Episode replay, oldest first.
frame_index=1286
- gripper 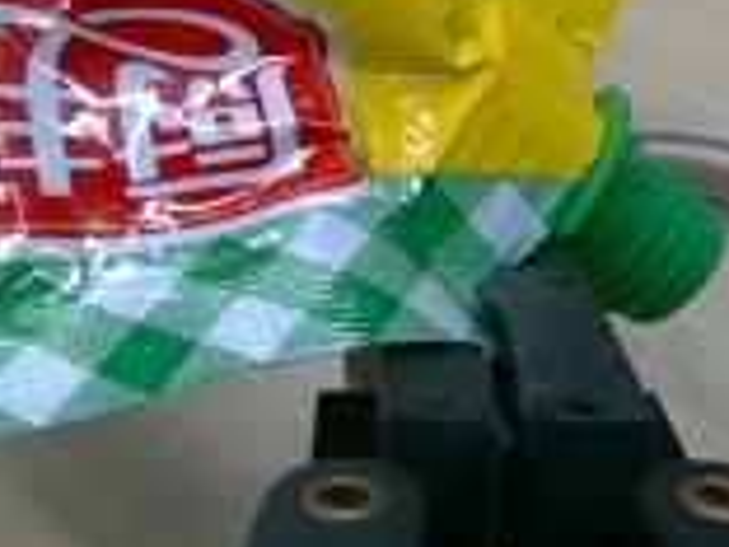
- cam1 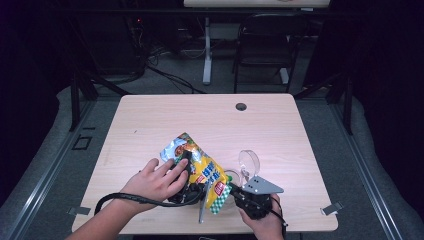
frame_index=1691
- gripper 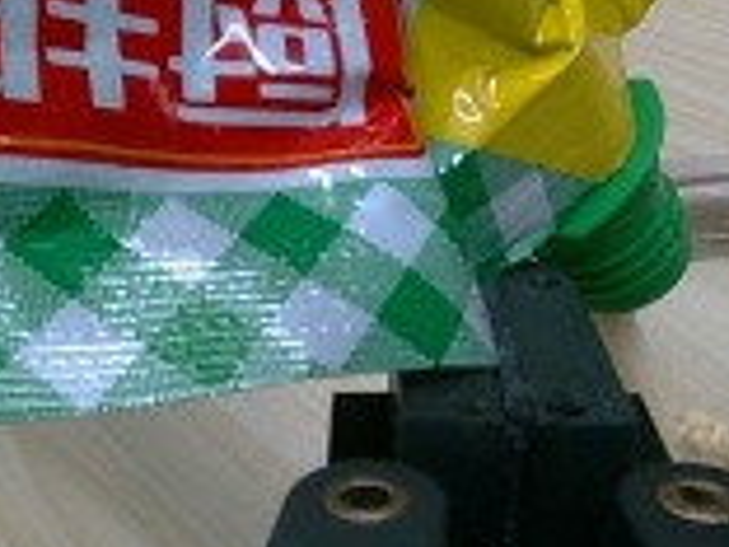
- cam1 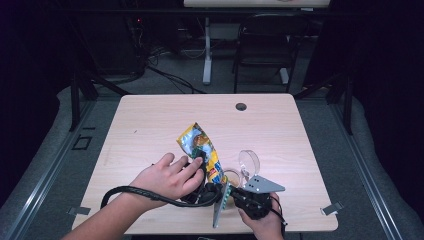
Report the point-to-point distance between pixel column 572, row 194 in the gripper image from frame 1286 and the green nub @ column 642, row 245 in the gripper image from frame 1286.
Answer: Just about 1.2 cm.
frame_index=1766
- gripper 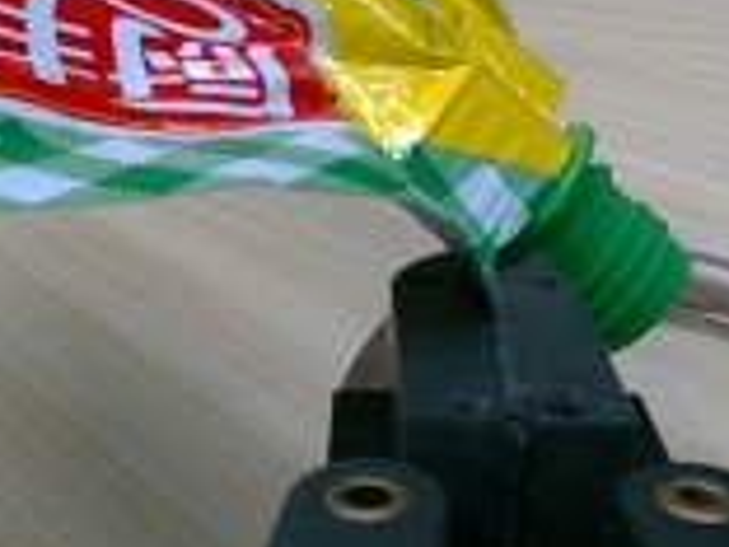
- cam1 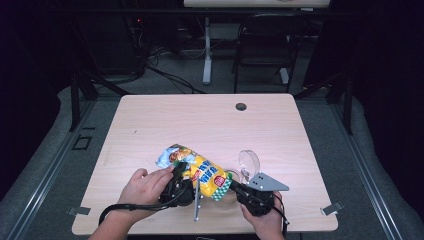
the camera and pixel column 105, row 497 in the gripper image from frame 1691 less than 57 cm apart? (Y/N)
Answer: Y
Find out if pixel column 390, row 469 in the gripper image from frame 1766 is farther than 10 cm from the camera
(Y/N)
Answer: N
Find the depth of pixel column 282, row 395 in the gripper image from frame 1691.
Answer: Roughly 25.4 cm.
